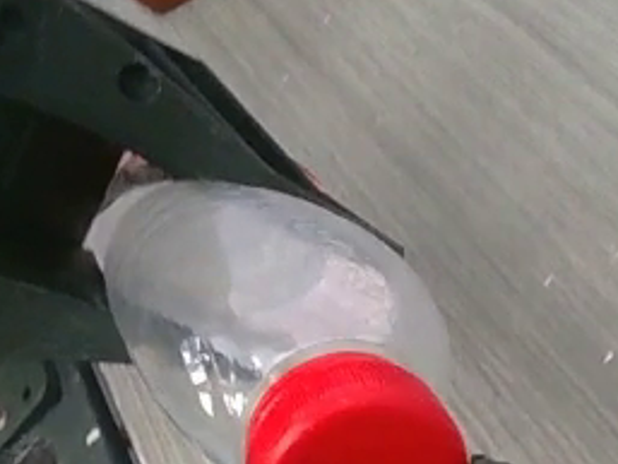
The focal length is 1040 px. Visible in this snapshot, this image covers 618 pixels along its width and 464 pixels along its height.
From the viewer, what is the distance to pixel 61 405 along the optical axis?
0.472m

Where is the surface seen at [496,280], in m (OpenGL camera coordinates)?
(0.062, -0.017, -0.347)

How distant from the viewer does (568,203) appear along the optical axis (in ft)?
1.116

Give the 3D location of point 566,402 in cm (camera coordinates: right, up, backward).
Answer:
(7.8, -5.2, -31.3)

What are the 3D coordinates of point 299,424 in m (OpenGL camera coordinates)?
(-0.001, -0.026, -0.136)

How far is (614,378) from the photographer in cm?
30.6

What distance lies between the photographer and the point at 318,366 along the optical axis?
146mm

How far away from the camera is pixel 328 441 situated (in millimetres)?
136

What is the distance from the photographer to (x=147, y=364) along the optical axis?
20.2cm

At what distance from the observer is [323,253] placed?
0.192 meters

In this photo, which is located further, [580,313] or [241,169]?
[580,313]

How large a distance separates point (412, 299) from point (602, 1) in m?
0.211

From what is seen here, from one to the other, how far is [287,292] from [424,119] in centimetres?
22.2

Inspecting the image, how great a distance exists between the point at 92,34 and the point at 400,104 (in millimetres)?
217

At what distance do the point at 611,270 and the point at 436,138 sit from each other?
0.094 meters

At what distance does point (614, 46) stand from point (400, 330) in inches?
8.14

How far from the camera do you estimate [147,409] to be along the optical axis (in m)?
0.436

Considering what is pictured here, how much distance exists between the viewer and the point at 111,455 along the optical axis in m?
0.438

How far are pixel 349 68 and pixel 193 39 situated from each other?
0.371 feet
